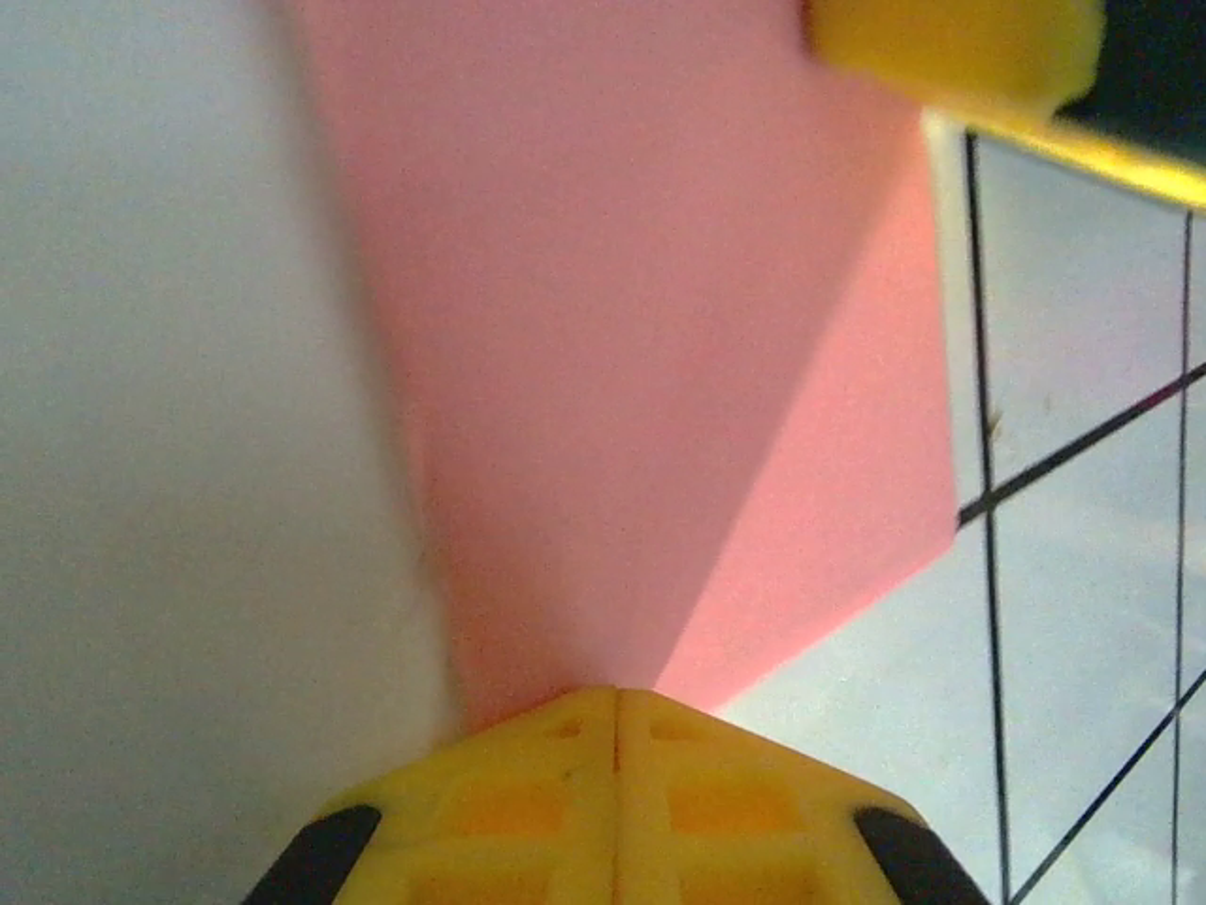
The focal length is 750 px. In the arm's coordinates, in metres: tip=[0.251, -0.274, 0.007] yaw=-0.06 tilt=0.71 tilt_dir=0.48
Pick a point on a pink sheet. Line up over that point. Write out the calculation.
Pink sheet: at (647, 230)
Where the gripper would land: (603, 724)
Offset right in the picture ≈ 0.005 m
Offset up in the picture ≈ 0.061 m
Picture right, in the arm's axes = (cos(yaw), sin(yaw)) = (cos(-0.06), sin(-0.06)) = (0.998, -0.060)
Picture up, in the arm's axes = (-sin(yaw), cos(yaw)) = (0.060, 0.998)
Move = offset right × picture right + offset up × picture up = 0.005 × (0.998, -0.060) + 0.061 × (0.060, 0.998) = (0.009, 0.061) m
Target = tip + move = (0.251, -0.274) + (0.009, 0.061) = (0.260, -0.213) m
Length of the move = √(0.009² + 0.061²) = 0.062 m
Lined up to begin with (within 0.02 m)? 0.062 ≥ 0.02, so no
